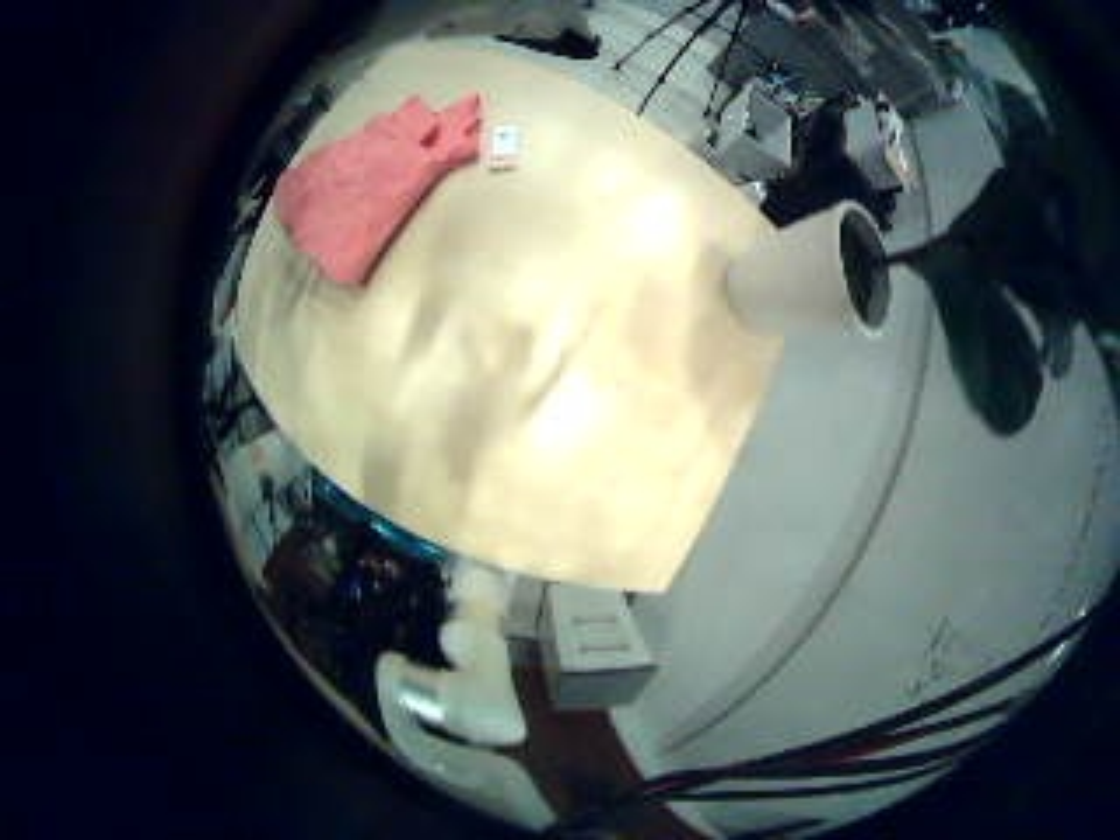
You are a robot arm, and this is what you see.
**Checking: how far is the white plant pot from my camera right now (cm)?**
Approximately 27.4cm

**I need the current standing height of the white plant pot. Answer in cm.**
Approximately 20.9cm

